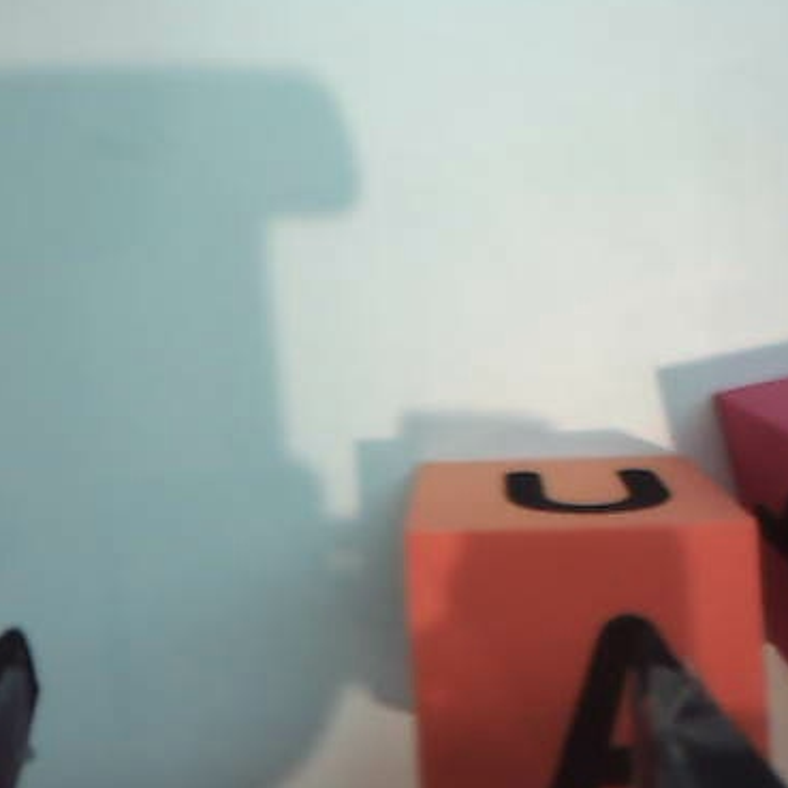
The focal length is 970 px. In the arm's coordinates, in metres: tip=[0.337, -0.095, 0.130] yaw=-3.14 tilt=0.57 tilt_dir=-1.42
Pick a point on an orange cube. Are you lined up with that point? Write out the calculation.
Orange cube: pixel (528, 552)
Spot straight below the gripper: (387, 560)
Offset right in the picture ≈ 0.020 m
Offset up in the picture ≈ 0.002 m
Picture right, in the arm's axes = (cos(yaw), sin(yaw)) = (cos(-3.14), sin(-3.14)) = (-1.000, -0.002)
Picture up, in the arm's axes = (-sin(yaw), cos(yaw)) = (0.002, -1.000)
Move = offset right × picture right + offset up × picture up = 0.020 × (-1.000, -0.002) + 0.002 × (0.002, -1.000) = (-0.020, -0.002) m
Target = tip + move = (0.337, -0.095) + (-0.020, -0.002) = (0.317, -0.097) m
Distance to move = √((-0.020)² + (-0.002)²) = 0.02010 m
Lined up (within 0.02 m)? 0.02010 ≥ 0.02, so no
